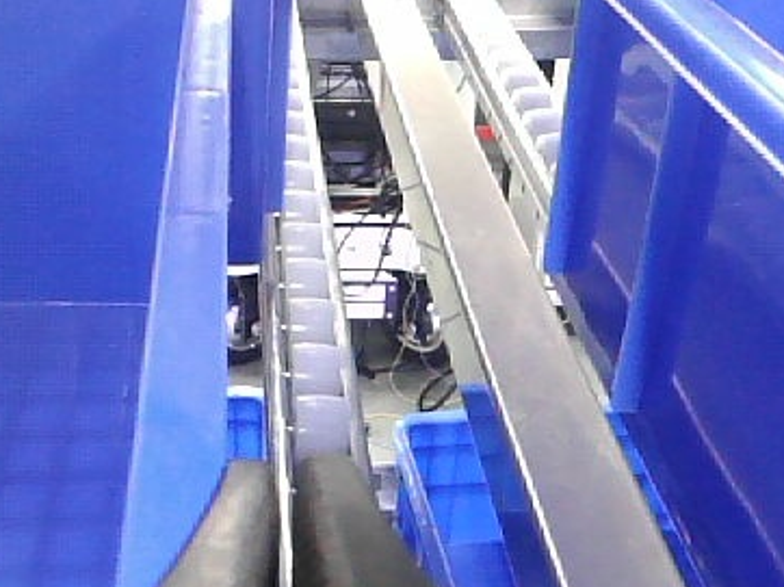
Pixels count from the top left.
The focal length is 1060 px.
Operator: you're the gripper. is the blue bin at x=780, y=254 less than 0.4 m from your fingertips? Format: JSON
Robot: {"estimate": true}
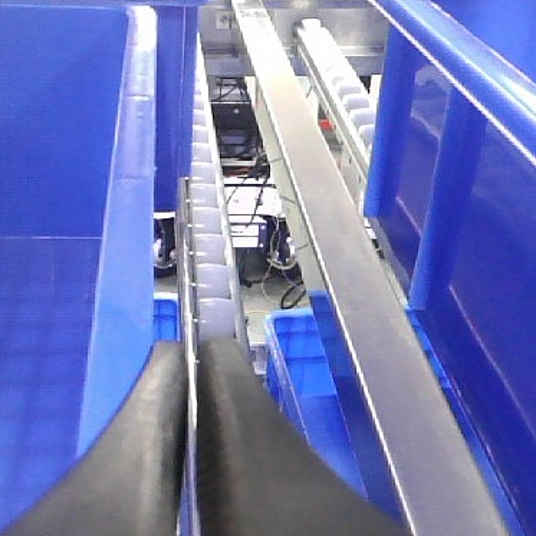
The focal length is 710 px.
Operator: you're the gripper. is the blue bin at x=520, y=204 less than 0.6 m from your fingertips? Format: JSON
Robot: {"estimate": true}
